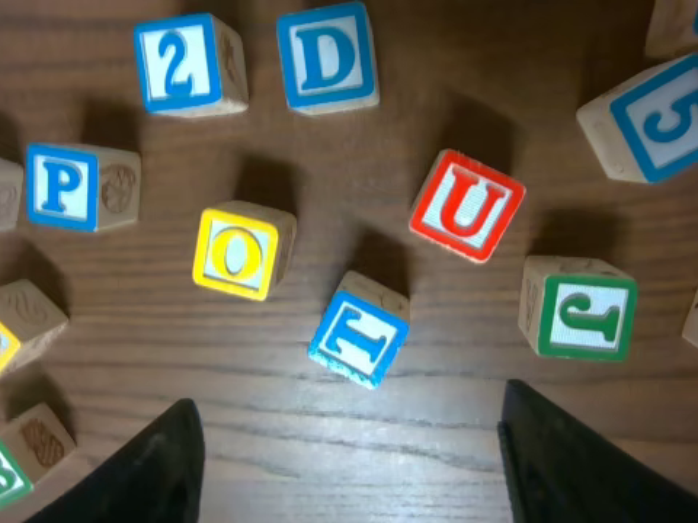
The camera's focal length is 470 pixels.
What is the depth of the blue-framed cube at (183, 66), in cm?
16.7
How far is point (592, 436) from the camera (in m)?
0.071
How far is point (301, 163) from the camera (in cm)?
19.4
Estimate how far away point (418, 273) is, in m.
0.196
